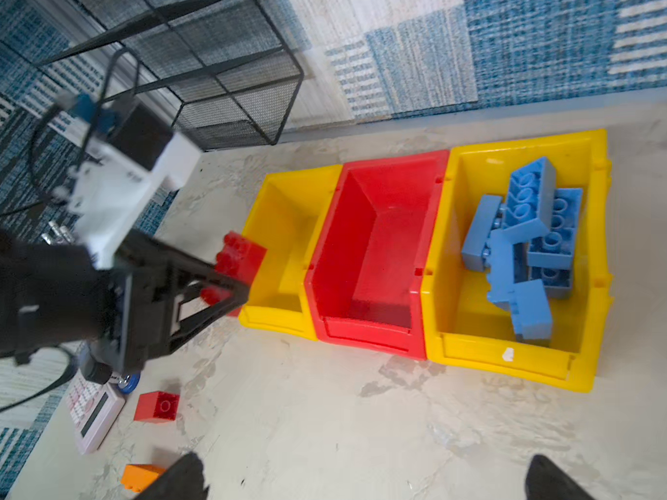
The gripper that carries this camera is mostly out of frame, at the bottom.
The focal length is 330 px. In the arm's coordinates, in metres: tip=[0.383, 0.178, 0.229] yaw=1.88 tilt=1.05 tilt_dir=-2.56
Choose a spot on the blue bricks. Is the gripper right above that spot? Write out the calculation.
Blue bricks: at (524, 238)
Spot straight below the gripper: (481, 488)
Error right in the picture ≈ 0.072 m
Error up in the picture ≈ 0.167 m
Picture right, in the arm's axes = (cos(yaw), sin(yaw)) = (cos(1.88), sin(1.88)) = (-0.304, 0.953)
Picture up, in the arm's axes = (-sin(yaw), cos(yaw)) = (-0.953, -0.304)
Move = error right × picture right + error up × picture up = 0.072 × (-0.304, 0.953) + 0.167 × (-0.953, -0.304) = (-0.181, 0.018) m
Goal = tip + move = (0.383, 0.178) + (-0.181, 0.018) = (0.202, 0.196) m
Length of the move = √((-0.181)² + 0.018²) = 0.182 m
Lined up (within 0.02 m)? 0.182 ≥ 0.02, so no
